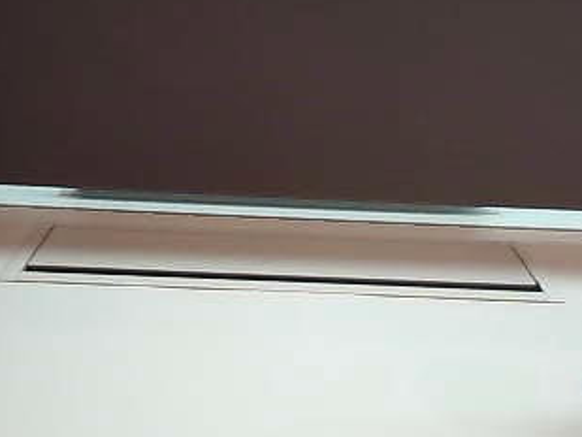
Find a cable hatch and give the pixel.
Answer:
(274, 257)

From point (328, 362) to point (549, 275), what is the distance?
0.229 metres

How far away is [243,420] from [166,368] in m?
0.070

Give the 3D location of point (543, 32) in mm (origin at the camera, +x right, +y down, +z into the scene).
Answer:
(192, -140, 665)

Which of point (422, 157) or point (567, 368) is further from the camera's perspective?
point (422, 157)

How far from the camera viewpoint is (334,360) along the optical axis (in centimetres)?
50.3

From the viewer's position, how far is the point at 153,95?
2.229 ft

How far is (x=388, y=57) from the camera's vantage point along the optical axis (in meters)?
0.670

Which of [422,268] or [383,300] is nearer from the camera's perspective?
[383,300]

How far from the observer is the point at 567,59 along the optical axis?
2.207 ft

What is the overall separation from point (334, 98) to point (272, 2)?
3.37 inches

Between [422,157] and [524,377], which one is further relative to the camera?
[422,157]

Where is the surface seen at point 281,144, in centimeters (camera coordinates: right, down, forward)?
(-0.7, -5.9, 69.5)

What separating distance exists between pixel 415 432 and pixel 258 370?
4.01 inches

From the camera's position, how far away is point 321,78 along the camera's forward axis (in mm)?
675

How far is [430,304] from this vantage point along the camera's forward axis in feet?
1.920

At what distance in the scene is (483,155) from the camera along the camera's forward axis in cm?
70.1

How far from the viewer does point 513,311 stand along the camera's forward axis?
0.578m
